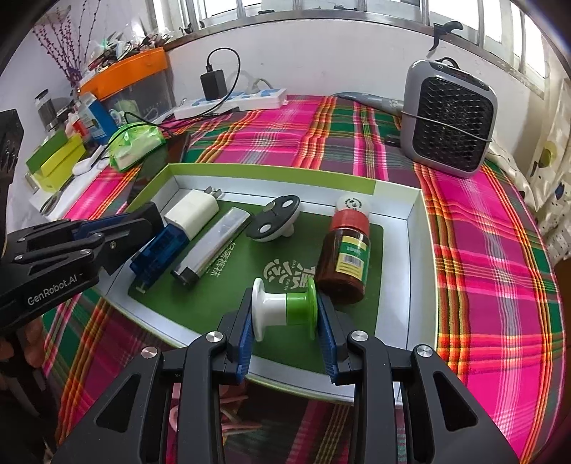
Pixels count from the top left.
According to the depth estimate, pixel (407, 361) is 64 millimeters from the camera.
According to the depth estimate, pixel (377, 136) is 269 millimeters from the camera.
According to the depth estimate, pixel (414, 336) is 103 millimeters from the camera.
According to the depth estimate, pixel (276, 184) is 181 millimeters from the camera.
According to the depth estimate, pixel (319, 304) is 99 millimeters from the camera.
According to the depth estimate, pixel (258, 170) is 176 millimeters from the camera.
